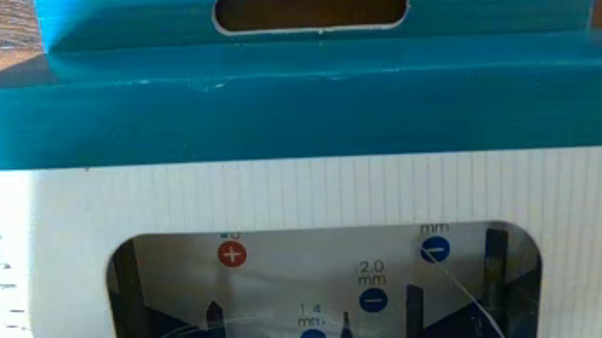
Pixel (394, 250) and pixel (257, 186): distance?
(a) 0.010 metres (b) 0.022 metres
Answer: b
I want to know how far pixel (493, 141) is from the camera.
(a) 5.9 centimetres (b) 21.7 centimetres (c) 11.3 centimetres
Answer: a
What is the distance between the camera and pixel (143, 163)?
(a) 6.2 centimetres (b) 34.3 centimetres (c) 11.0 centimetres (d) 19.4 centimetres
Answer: a
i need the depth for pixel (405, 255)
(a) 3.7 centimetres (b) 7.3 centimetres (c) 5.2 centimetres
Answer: b
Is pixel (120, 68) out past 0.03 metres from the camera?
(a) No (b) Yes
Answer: b
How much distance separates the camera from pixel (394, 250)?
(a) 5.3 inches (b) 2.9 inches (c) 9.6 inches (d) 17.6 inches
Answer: b
